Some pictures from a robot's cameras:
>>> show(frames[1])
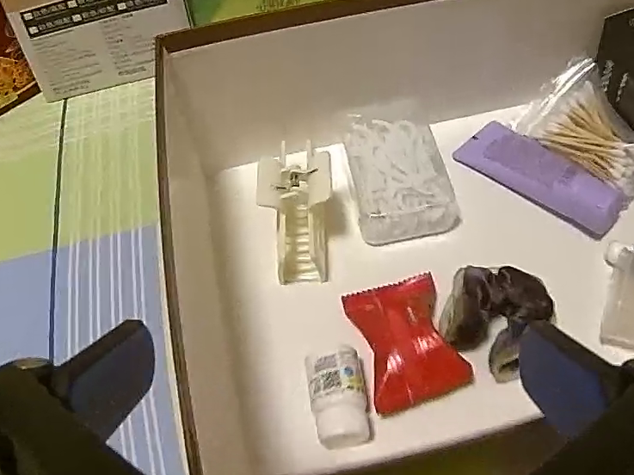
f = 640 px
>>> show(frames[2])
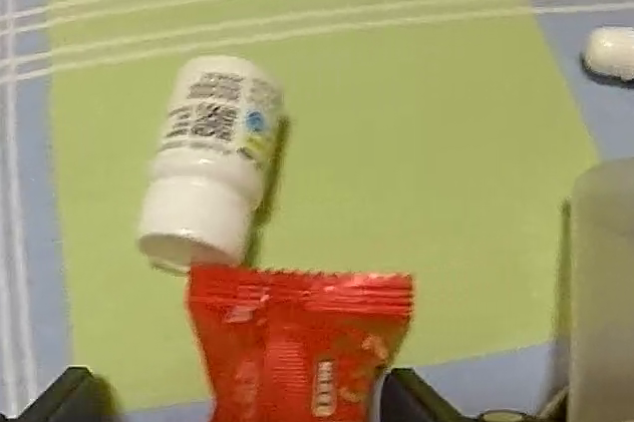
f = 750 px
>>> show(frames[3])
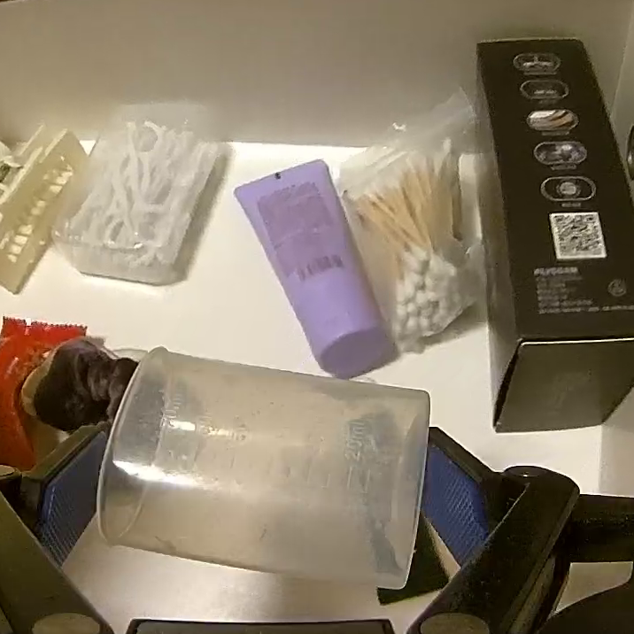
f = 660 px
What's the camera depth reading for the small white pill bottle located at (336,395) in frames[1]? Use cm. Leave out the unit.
29.7

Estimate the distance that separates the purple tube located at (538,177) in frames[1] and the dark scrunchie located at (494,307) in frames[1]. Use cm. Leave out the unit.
10.0

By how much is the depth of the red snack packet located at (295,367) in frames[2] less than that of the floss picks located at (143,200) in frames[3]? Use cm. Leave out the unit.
15.5

